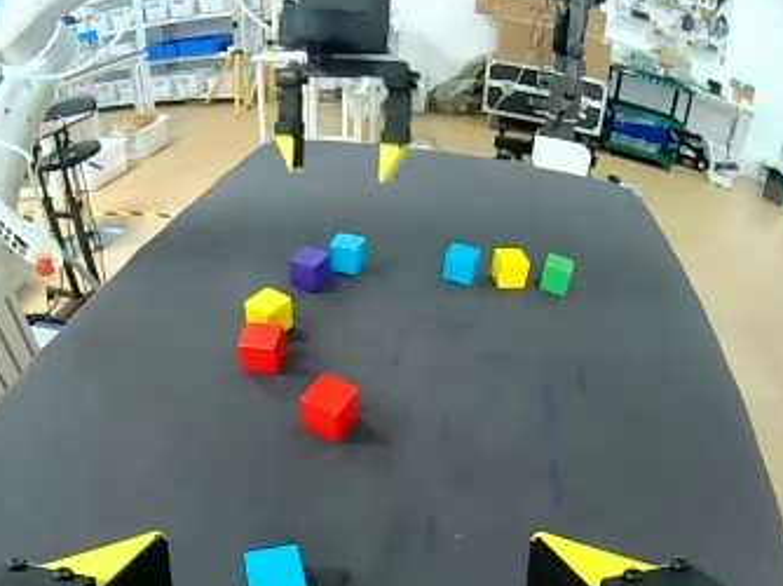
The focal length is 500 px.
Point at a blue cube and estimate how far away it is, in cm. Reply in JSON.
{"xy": [275, 570], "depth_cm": 24.4}
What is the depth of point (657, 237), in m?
0.620
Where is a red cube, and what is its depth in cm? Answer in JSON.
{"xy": [334, 401], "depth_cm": 33.6}
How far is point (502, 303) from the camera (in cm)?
47.9
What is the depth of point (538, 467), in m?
0.334
